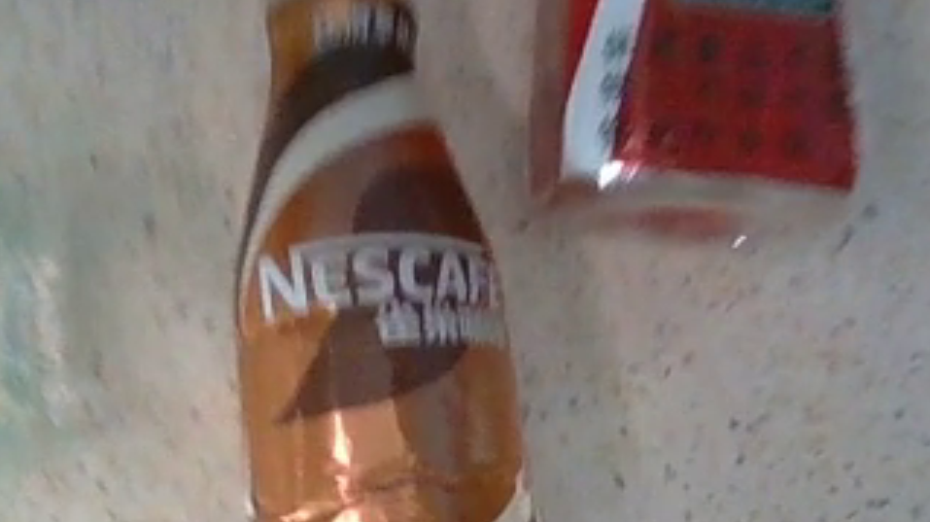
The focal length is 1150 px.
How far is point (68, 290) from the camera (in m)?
0.261
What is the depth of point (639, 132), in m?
0.221
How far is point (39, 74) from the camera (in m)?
0.269
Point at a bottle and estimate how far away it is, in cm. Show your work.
Pixel: (383, 415)
Edges: (238, 283), (491, 262)
Apparent size = √((491 − 238)² + (283 − 262)²) = 254 px
Physical size ≈ 5.0 cm
Distance = focal length × physical size ÷ apparent size = 1150 × 5.0 ÷ 254 = 22.6 cm
